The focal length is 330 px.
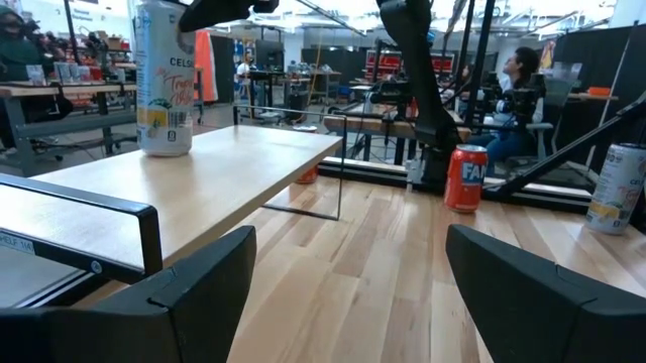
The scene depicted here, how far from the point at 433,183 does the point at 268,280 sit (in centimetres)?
46.2

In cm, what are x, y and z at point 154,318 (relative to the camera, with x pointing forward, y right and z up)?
(5.4, -2.9, -2.2)

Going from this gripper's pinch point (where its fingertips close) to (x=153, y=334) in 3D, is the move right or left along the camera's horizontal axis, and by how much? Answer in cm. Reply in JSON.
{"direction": "left", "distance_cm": 3.9}

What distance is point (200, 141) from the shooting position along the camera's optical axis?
0.450m

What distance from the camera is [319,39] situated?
4.028m

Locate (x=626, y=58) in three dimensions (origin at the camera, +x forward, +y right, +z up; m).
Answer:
(3.116, 2.896, 1.205)

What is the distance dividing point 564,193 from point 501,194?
0.148 meters

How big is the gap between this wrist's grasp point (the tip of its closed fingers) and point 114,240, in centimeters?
15.9

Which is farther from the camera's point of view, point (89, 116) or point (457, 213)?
point (89, 116)

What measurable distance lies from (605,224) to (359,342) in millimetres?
517

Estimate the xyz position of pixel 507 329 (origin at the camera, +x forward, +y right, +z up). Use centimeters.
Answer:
(7.8, 4.4, -3.5)

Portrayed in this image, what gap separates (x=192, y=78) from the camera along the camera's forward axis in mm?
349

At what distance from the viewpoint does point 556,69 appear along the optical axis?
11.770 ft

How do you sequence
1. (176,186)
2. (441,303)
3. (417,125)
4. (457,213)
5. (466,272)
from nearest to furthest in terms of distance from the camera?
(466,272) → (176,186) → (441,303) → (457,213) → (417,125)

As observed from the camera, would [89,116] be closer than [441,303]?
No

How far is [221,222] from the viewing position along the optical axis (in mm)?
230

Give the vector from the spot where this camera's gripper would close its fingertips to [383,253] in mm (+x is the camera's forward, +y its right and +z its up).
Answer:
(366, 74, -82)

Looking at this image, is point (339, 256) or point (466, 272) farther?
point (339, 256)

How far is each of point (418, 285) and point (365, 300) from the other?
0.248ft

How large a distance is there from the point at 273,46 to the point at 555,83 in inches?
127.11

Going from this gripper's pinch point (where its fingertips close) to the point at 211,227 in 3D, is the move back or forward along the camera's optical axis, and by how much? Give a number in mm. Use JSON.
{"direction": "forward", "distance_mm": 110}

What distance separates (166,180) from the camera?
294 millimetres

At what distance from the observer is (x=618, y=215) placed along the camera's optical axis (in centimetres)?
54.4

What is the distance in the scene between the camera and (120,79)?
3.286 metres

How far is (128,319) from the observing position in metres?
0.048

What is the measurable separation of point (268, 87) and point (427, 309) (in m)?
4.205

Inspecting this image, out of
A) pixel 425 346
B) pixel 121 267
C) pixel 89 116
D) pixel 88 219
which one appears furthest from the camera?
pixel 89 116
